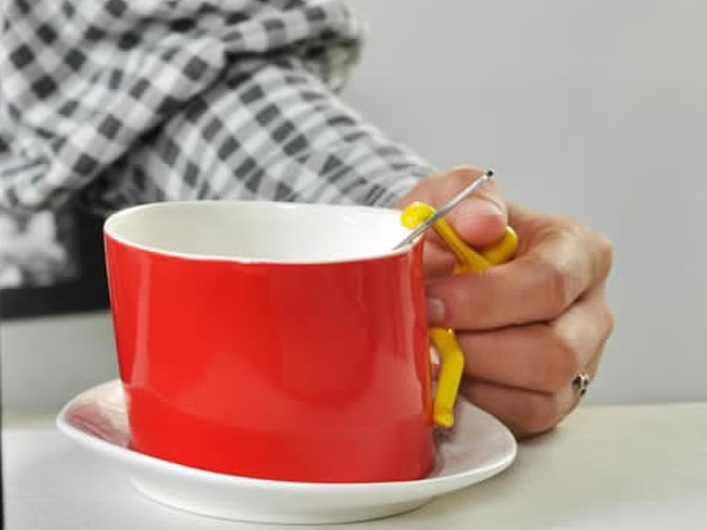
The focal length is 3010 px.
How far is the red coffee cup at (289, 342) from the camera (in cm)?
84.7
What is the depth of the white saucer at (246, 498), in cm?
85.8
